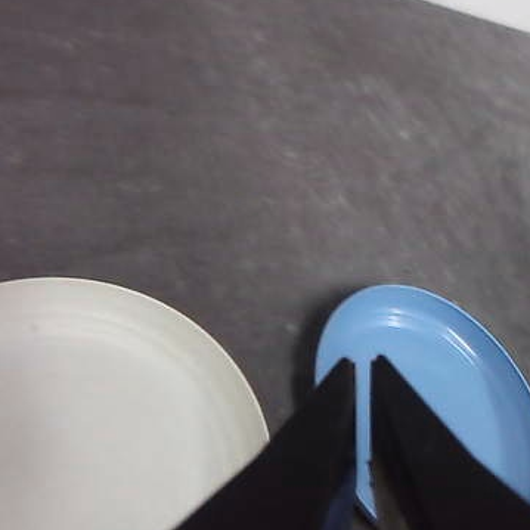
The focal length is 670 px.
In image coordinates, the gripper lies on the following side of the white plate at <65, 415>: right.
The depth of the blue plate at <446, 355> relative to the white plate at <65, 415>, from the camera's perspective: farther.
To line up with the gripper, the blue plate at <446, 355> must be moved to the left in this image.
